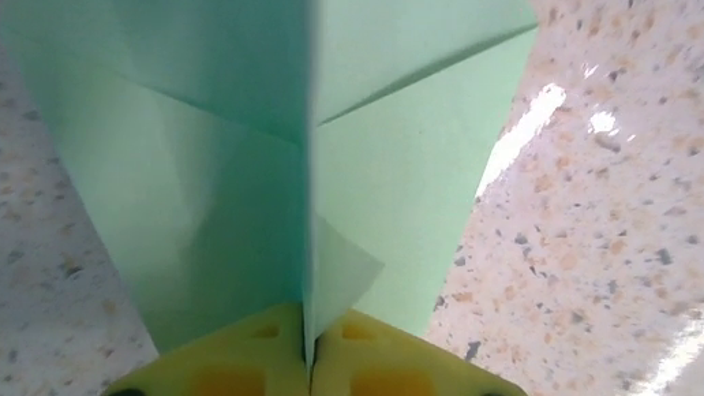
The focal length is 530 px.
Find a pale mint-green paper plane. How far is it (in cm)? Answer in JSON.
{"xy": [269, 22], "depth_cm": 10.1}
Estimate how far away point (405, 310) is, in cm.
11.1
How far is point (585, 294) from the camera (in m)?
0.119
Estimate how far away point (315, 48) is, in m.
0.102
